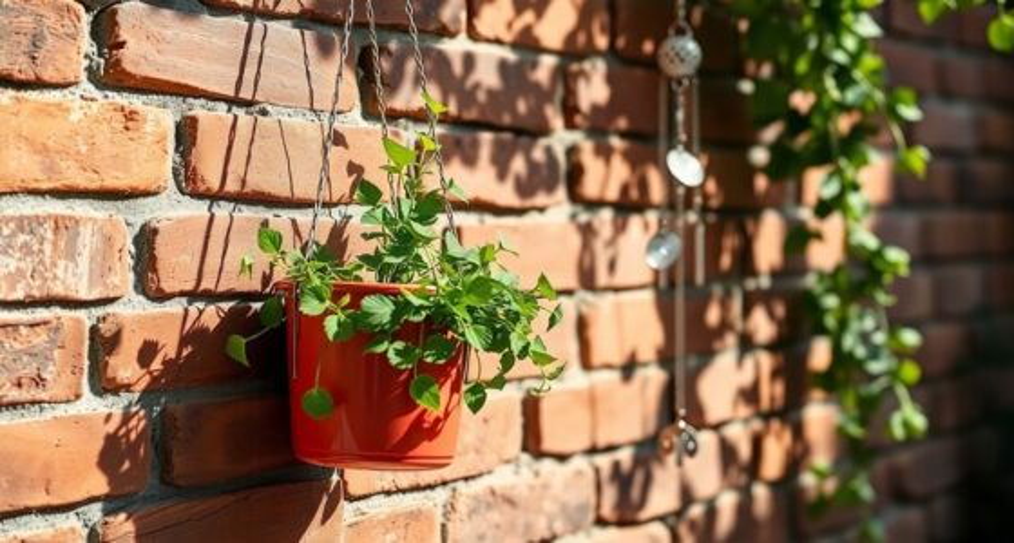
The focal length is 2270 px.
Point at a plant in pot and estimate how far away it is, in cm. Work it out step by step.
Pixel: (397, 323)
Opposite edges: (343, 464), (444, 109)
Apparent size = sqrt((444 - 343)**2 + (464 - 109)**2) = 369 px
Real size ~ 31.0 cm
Distance = focal length * real size / apparent size = 2270 * 31.0 / 369 = 190.7 cm
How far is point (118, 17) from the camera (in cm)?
190.3
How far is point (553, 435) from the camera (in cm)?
231.4
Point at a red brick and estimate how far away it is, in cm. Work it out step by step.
Pixel: (223, 252)
Opposite edges: (145, 265), (359, 234)
Apparent size = sqrt((359 - 145)**2 + (265 - 234)**2) = 216 px
Real size ~ 18.7 cm
Distance = focal length * real size / apparent size = 2270 * 18.7 / 216 = 196.5 cm
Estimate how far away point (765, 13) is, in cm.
257.4
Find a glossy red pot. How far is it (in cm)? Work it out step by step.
Pixel: (366, 395)
Opposite edges: (276, 286), (444, 466)
Apparent size = sqrt((444 - 276)**2 + (466 - 286)**2) = 246 px
Real size ~ 20.6 cm
Distance = focal length * real size / apparent size = 2270 * 20.6 / 246 = 190.1 cm
